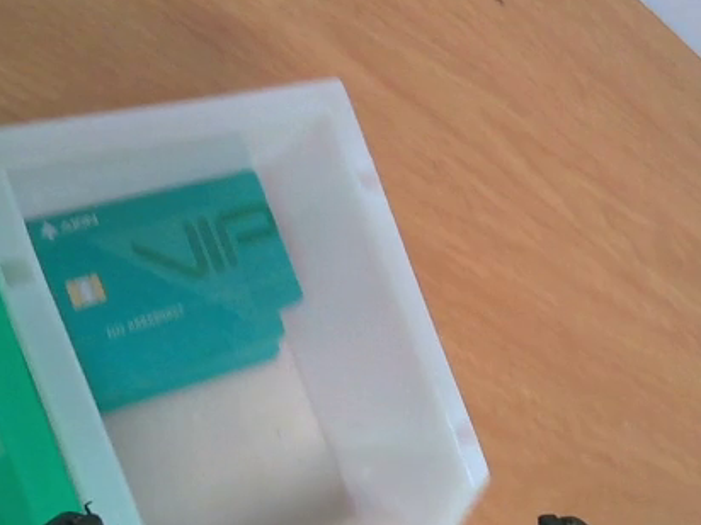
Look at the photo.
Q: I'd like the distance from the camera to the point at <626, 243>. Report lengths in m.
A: It's roughly 0.422 meters from the lens.
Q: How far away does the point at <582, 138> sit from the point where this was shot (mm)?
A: It's 422 millimeters away.
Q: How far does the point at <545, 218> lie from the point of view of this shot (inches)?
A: Maybe 15.2 inches.
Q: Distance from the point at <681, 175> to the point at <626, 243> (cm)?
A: 9.0 centimeters or so.
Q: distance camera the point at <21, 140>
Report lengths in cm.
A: About 16.2 centimeters.
